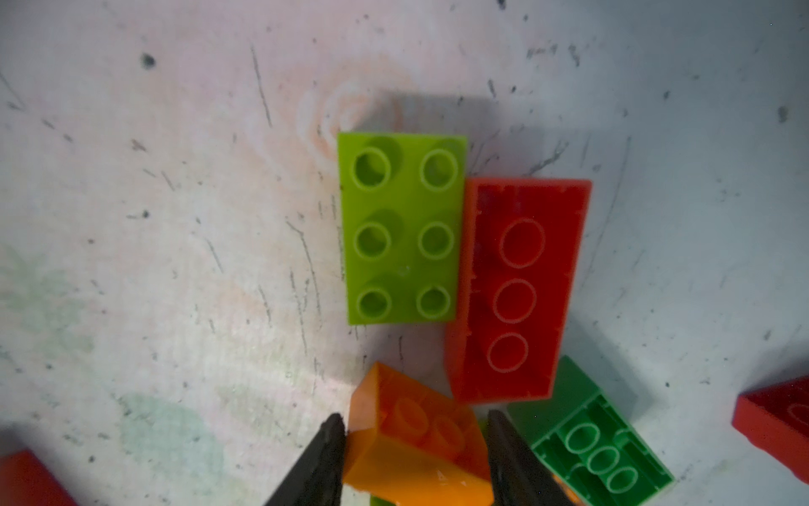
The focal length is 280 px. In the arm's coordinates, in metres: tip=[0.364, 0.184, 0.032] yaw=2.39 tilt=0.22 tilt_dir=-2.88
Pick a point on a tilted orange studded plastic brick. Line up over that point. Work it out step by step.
Tilted orange studded plastic brick: at (407, 448)
Spot straight below the gripper: (410, 423)
Error right in the image ~ -0.001 m
Error up in the image ~ 0.004 m
Image right, in the arm's axes = (cos(yaw), sin(yaw)) = (cos(2.39), sin(2.39)) = (-0.731, 0.683)
Image up, in the arm's axes = (-sin(yaw), cos(yaw)) = (-0.683, -0.731)
Move = error right * image right + error up * image up = -0.001 * (-0.731, 0.683) + 0.004 * (-0.683, -0.731) = (-0.002, -0.004) m
New position = tip + move = (0.364, 0.184) + (-0.002, -0.004) = (0.362, 0.180) m
Distance to move = sqrt((-0.002)**2 + (-0.004)**2) = 0.004 m
Lined up before moving (within 0.02 m)? 0.004 < 0.02, so yes
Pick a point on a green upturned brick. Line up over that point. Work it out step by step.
Green upturned brick: at (590, 437)
Spot straight below the gripper: (410, 423)
Error right in the image ~ 0.066 m
Error up in the image ~ -0.011 m
Image right, in the arm's axes = (cos(yaw), sin(yaw)) = (cos(2.39), sin(2.39)) = (-0.731, 0.683)
Image up, in the arm's axes = (-sin(yaw), cos(yaw)) = (-0.683, -0.731)
Move = error right * image right + error up * image up = 0.066 * (-0.731, 0.683) + (-0.011) * (-0.683, -0.731) = (-0.041, 0.053) m
New position = tip + move = (0.364, 0.184) + (-0.041, 0.053) = (0.323, 0.237) m
Distance to move = sqrt((-0.041)**2 + 0.053**2) = 0.067 m
Lined up before moving (within 0.02 m)? 0.067 >= 0.02, so no
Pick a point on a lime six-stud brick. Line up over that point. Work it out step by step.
Lime six-stud brick: at (403, 228)
Spot straight below the gripper: (410, 423)
Error right in the image ~ -0.001 m
Error up in the image ~ 0.062 m
Image right, in the arm's axes = (cos(yaw), sin(yaw)) = (cos(2.39), sin(2.39)) = (-0.731, 0.683)
Image up, in the arm's axes = (-sin(yaw), cos(yaw)) = (-0.683, -0.731)
Move = error right * image right + error up * image up = -0.001 * (-0.731, 0.683) + 0.062 * (-0.683, -0.731) = (-0.042, -0.046) m
New position = tip + move = (0.364, 0.184) + (-0.042, -0.046) = (0.322, 0.138) m
Distance to move = sqrt((-0.042)**2 + (-0.046)**2) = 0.062 m
Lined up before moving (within 0.02 m)? 0.062 >= 0.02, so no
